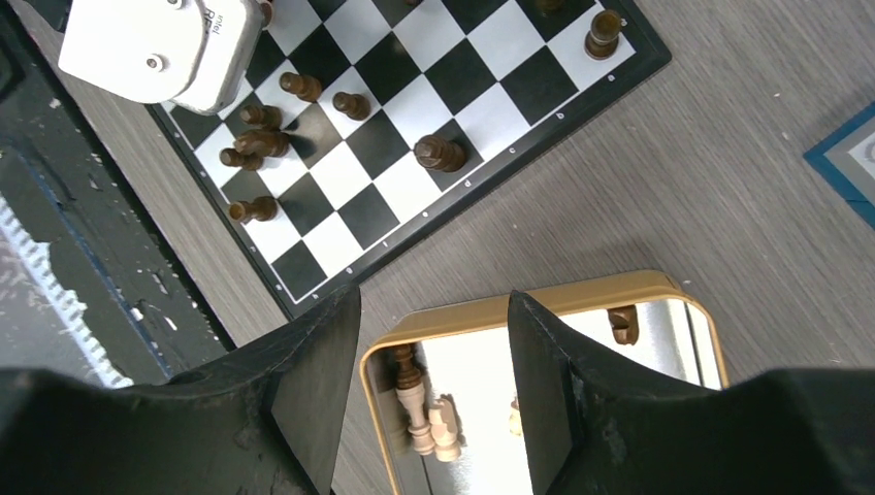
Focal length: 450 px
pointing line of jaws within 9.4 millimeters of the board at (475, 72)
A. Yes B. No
B.
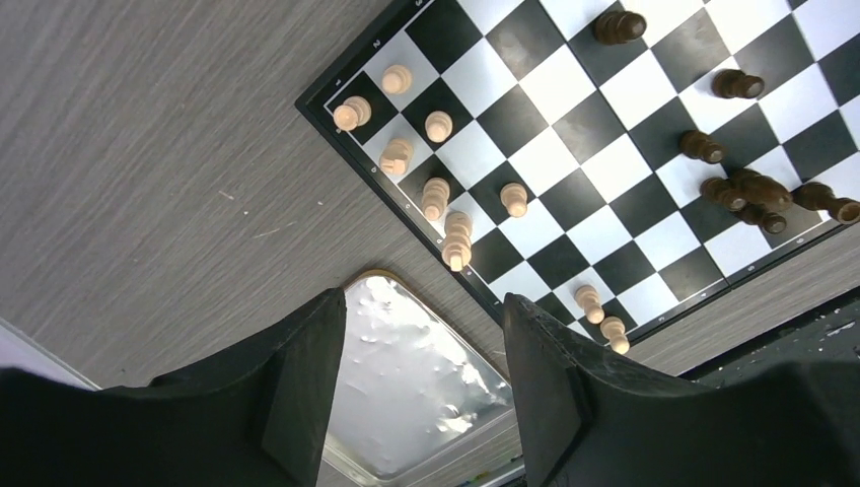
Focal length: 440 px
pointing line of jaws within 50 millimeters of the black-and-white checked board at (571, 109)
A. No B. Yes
A.
